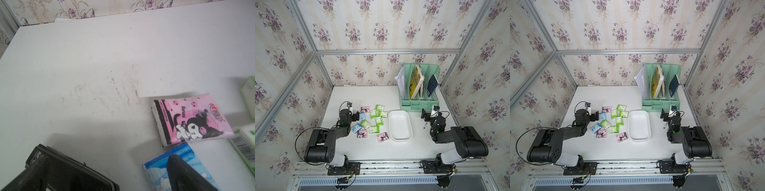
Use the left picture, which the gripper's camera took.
Need depth of the light blue pack located at (155, 171) from the camera. Tell me briefly.
135 mm from the camera.

Is the spot at pixel (184, 60) at less than 150 mm from the camera? Yes or no?
No

Could you tell me how far apart the pink pack located at (191, 123) and the light blue pack located at (155, 171) really are? Tell me briefly.
Straight line: 67 mm.

Estimate how far from the lens the pink pack located at (191, 123) is. Tell me briefly.
Roughly 160 mm.

